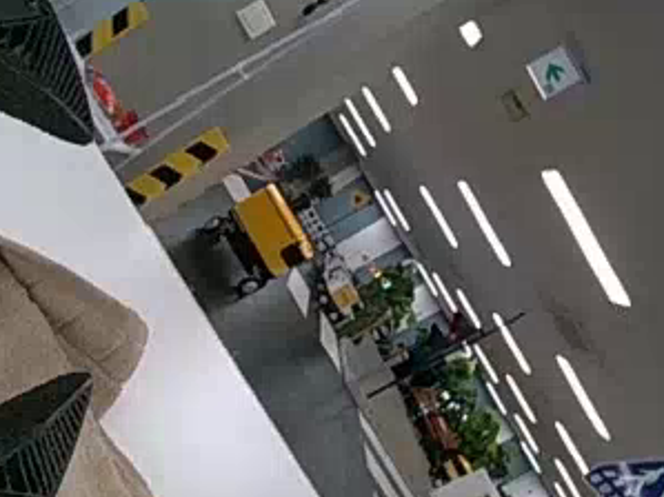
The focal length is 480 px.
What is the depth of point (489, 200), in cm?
558.4
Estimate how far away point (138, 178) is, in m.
2.062
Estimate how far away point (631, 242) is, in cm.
328.9
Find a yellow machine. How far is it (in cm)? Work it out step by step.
Pixel: (260, 229)
Endpoints: (237, 203), (279, 276)
Apparent size = sqrt((279 - 237)**2 + (276 - 203)**2) = 84 px
Real size ~ 72.0 cm
Distance = focal length * real size / apparent size = 480 * 72.0 / 84 = 411.4 cm
